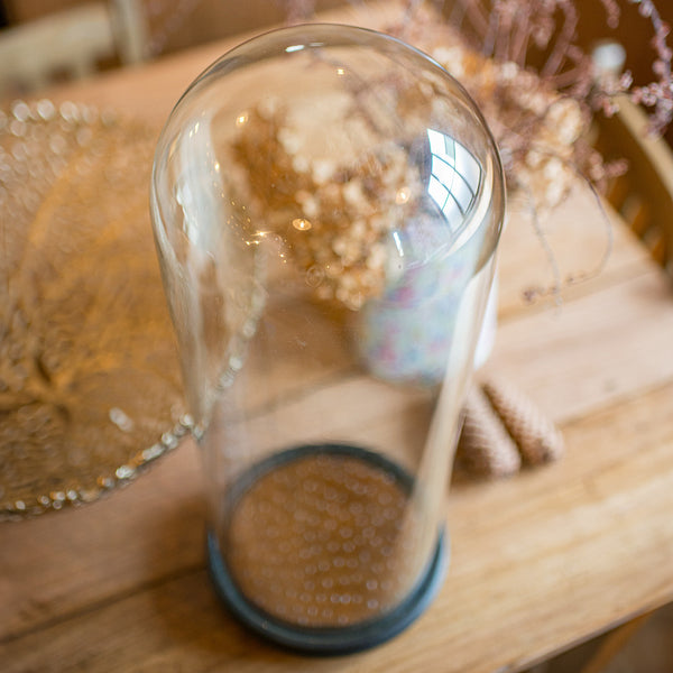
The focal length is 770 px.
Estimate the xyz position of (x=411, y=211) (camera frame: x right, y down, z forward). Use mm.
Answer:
(42, -70, 429)

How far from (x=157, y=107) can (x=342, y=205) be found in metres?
0.48

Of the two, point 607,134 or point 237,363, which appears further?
point 607,134

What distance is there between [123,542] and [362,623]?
194 mm

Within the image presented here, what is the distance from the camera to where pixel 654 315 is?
73 cm

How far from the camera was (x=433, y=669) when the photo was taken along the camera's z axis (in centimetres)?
53

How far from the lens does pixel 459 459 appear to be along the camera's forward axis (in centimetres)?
64

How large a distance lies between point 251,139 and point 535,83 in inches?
9.7

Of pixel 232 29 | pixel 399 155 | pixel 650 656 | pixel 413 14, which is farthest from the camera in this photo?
pixel 232 29

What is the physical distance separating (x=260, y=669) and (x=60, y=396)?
253mm

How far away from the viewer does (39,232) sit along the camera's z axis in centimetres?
69

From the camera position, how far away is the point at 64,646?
1.77ft

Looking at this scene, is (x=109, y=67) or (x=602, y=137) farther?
(x=109, y=67)

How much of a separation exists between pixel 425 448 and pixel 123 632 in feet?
0.86

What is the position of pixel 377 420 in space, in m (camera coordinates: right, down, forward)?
(0.03, 0.07, 0.65)

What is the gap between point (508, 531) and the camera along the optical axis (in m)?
0.60

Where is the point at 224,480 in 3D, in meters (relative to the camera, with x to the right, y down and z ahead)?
(-0.09, 0.11, 0.60)

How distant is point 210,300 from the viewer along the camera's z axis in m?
0.49

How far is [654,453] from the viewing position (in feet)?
2.13

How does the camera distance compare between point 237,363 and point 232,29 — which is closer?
point 237,363

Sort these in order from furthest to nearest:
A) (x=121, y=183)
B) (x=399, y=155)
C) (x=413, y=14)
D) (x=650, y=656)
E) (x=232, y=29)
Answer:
1. (x=232, y=29)
2. (x=650, y=656)
3. (x=121, y=183)
4. (x=413, y=14)
5. (x=399, y=155)

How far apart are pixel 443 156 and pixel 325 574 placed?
12.9 inches

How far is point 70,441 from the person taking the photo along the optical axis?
1.82 feet
